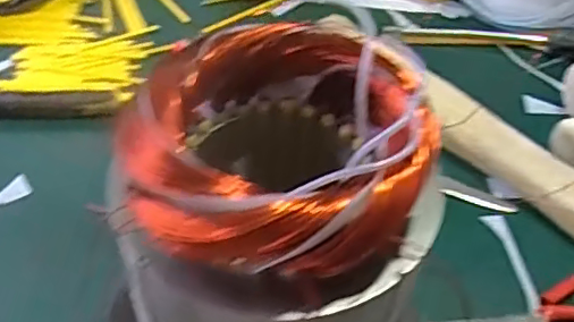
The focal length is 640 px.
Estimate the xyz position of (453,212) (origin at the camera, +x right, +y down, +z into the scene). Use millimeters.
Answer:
(122, 40, 492)

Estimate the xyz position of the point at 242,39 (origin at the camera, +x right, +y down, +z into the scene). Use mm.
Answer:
(-22, -58, 315)

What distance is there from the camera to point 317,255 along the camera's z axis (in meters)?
0.254

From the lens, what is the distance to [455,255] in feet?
1.530

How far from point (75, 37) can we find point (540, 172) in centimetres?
45.4

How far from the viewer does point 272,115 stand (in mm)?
347

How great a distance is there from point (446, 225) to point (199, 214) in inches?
10.82

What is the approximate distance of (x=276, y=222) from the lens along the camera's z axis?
0.842 ft

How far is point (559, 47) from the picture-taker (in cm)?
62.2

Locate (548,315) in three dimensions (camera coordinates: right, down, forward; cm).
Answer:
(16.6, 10.0, 42.6)

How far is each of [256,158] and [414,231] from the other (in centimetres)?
9.9

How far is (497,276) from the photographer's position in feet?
1.495

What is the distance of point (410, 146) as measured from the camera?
26.3cm

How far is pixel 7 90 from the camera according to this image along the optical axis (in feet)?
1.946

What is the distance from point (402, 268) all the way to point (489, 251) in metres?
0.214

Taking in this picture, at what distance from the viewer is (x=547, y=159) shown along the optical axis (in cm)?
48.8
